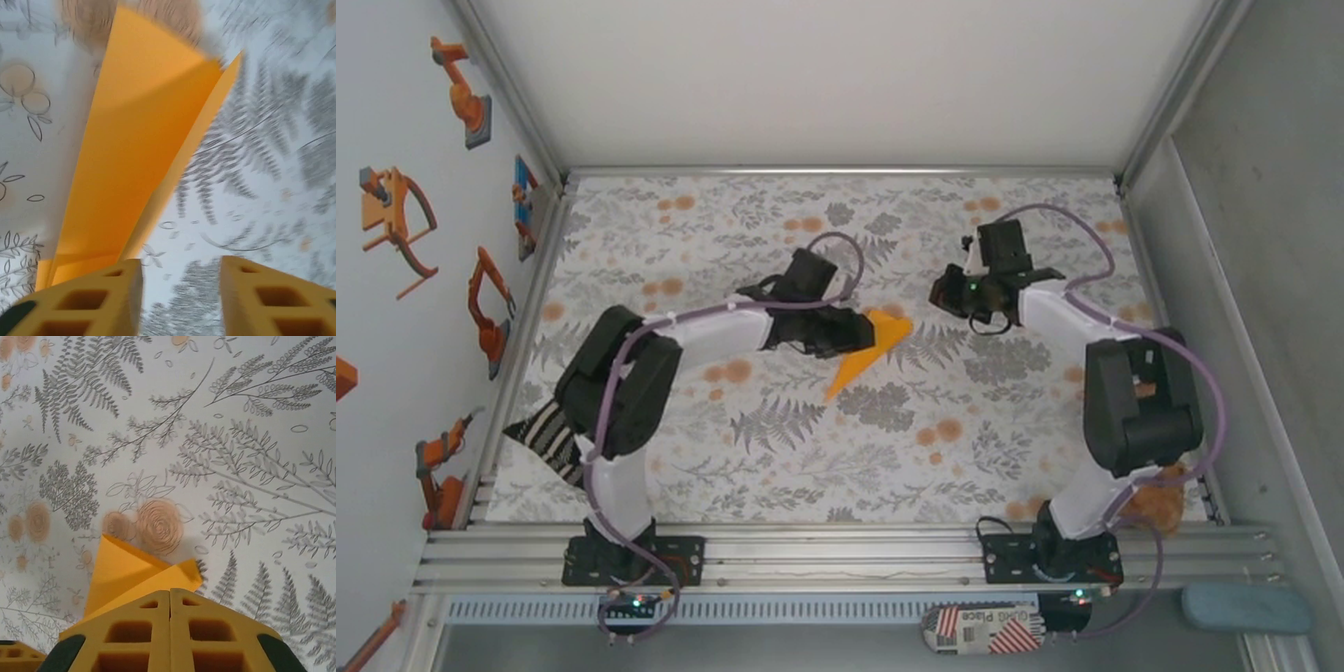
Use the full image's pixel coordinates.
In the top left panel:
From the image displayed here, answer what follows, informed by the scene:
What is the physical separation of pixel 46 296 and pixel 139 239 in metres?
0.07

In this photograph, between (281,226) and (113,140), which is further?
(281,226)

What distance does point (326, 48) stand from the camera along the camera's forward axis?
232mm

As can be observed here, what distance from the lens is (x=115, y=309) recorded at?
0.06 meters

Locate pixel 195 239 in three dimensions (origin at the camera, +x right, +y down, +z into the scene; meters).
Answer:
(0.017, 0.043, 0.166)

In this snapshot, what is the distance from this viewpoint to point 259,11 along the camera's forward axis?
0.17 meters

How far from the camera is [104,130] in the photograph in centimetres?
12.2

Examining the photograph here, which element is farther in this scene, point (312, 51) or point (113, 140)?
point (312, 51)

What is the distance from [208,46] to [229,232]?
4.61 inches

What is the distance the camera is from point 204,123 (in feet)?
0.52

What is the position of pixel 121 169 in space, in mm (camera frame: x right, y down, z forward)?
(-21, 0, 128)

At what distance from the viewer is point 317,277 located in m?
0.28

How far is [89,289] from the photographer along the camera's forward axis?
0.235 ft

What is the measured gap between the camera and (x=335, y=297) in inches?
2.45

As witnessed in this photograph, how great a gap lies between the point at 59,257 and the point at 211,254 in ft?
0.32

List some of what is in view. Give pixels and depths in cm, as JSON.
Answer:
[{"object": "paper", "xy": [136, 140], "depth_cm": 13.1}]

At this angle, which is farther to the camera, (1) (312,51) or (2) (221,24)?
(1) (312,51)
